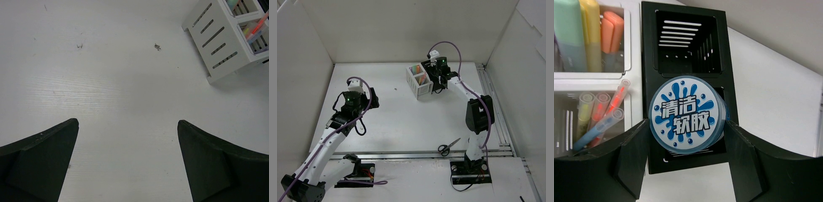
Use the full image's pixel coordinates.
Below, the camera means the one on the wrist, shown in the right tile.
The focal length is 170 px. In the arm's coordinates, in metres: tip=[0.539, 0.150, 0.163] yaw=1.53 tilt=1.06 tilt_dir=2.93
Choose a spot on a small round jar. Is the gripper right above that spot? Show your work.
Small round jar: at (687, 114)
Where the gripper would land: (687, 123)
Offset right in the image ≈ -0.002 m
Offset up in the image ≈ 0.007 m
Image right, in the arm's axes = (cos(yaw), sin(yaw)) = (cos(1.53), sin(1.53)) = (0.041, 0.999)
Image up, in the arm's axes = (-sin(yaw), cos(yaw)) = (-0.999, 0.041)
Move = offset right × image right + offset up × image up = -0.002 × (0.041, 0.999) + 0.007 × (-0.999, 0.041) = (-0.007, -0.002) m
New position = tip + move = (0.539, 0.150) + (-0.007, -0.002) = (0.532, 0.148) m
Length of the move = √((-0.007)² + (-0.002)²) = 0.007 m
Lined up (within 0.02 m)? 0.007 < 0.02, so yes
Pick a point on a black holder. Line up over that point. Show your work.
Black holder: at (721, 50)
Where the gripper would land: (687, 123)
Offset right in the image ≈ 0.052 m
Offset up in the image ≈ 0.090 m
Image right, in the arm's axes = (cos(yaw), sin(yaw)) = (cos(1.53), sin(1.53)) = (0.041, 0.999)
Image up, in the arm's axes = (-sin(yaw), cos(yaw)) = (-0.999, 0.041)
Move = offset right × image right + offset up × image up = 0.052 × (0.041, 0.999) + 0.090 × (-0.999, 0.041) = (-0.088, 0.056) m
New position = tip + move = (0.539, 0.150) + (-0.088, 0.056) = (0.451, 0.206) m
Length of the move = √((-0.088)² + 0.056²) = 0.104 m
Lined up before the move (within 0.02 m)? 0.104 ≥ 0.02, so no
